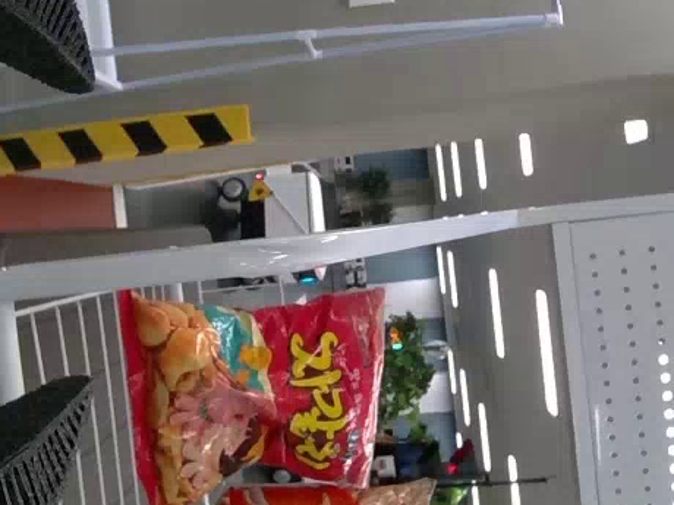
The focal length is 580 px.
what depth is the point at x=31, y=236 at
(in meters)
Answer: around 0.620 m
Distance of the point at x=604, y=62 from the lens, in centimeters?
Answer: around 146.4 cm
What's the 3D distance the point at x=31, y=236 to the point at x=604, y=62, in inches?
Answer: around 55.3 in
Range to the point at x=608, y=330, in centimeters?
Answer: around 51.0 cm
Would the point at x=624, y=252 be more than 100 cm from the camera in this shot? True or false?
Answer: false
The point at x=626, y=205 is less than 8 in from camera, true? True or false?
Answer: false
